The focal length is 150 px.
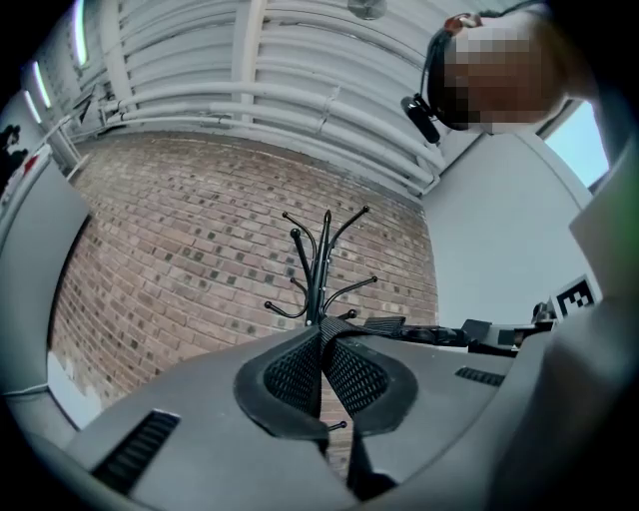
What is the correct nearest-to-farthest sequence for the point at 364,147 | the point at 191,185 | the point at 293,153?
the point at 191,185 → the point at 364,147 → the point at 293,153

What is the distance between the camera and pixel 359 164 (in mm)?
1176

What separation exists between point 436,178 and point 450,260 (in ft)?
2.296

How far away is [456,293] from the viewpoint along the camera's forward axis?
80.2 cm

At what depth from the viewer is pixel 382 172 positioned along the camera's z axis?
3.660ft

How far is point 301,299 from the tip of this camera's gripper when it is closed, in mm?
594

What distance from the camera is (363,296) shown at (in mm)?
768

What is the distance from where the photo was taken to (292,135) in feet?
3.141

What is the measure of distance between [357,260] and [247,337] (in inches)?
26.59

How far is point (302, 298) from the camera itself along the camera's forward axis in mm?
678

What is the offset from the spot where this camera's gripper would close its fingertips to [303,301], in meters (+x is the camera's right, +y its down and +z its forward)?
(-0.082, 0.167, 0.563)

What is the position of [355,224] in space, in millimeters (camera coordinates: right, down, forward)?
(239, -195, 949)

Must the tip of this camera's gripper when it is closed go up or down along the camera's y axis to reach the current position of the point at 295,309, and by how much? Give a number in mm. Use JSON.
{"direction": "down", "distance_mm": 198}

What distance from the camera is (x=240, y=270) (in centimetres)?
64.4

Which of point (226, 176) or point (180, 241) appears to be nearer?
point (180, 241)

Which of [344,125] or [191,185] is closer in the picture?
[191,185]

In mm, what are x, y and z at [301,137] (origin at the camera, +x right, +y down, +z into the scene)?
(-136, -885, 967)

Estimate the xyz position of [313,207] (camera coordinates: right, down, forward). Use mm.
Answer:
(-37, -291, 903)

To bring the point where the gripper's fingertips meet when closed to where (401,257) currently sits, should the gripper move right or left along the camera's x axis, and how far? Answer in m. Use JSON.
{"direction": "right", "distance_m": 0.558}

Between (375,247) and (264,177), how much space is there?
0.858 meters

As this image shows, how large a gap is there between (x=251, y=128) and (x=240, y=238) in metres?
0.937

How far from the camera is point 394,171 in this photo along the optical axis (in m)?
1.093

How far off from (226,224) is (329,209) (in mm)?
614

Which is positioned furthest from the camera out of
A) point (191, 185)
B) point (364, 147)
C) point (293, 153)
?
point (293, 153)

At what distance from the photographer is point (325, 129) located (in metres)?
0.875

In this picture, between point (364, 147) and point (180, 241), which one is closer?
point (180, 241)

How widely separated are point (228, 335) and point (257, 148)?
1.278m
